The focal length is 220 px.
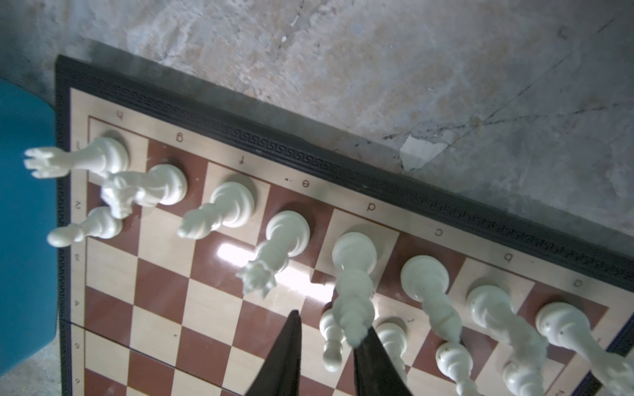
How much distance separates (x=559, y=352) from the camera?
103mm

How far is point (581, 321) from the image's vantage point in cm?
9.2

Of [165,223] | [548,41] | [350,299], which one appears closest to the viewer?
[350,299]

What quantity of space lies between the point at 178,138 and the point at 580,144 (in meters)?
0.178

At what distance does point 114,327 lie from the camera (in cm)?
13.6

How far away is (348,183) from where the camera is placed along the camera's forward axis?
9.8 centimetres

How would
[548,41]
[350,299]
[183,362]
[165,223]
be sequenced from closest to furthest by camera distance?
[350,299] → [548,41] → [165,223] → [183,362]

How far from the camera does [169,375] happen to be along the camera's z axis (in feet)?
0.455

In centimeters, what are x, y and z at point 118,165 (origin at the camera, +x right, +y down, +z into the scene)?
(-9.7, -1.3, 10.4)

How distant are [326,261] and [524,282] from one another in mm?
88

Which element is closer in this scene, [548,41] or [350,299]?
[350,299]

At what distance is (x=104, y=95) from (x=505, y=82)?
7.02 inches

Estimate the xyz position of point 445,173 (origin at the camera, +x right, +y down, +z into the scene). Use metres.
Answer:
(0.057, -0.009, 0.106)

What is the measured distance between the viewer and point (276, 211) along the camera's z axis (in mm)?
105

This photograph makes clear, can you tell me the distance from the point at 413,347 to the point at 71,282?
19.7cm

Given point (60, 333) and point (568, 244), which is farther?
point (60, 333)

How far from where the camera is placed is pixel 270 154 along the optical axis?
0.326 ft

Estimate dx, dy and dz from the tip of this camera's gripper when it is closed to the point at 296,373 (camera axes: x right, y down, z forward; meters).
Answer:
(-0.010, 0.010, -0.013)

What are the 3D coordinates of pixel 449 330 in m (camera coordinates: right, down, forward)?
(0.040, 0.041, 0.072)

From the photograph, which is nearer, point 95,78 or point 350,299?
point 350,299

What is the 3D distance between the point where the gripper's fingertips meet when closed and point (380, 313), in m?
0.032

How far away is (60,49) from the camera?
0.118 metres

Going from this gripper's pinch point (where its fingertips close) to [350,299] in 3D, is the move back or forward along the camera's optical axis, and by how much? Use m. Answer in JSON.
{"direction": "back", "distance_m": 0.028}

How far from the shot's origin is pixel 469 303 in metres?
0.099

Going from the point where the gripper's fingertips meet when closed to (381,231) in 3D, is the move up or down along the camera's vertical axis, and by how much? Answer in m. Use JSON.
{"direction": "up", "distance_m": 0.035}

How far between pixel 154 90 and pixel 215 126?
1.26 inches

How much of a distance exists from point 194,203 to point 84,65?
77mm
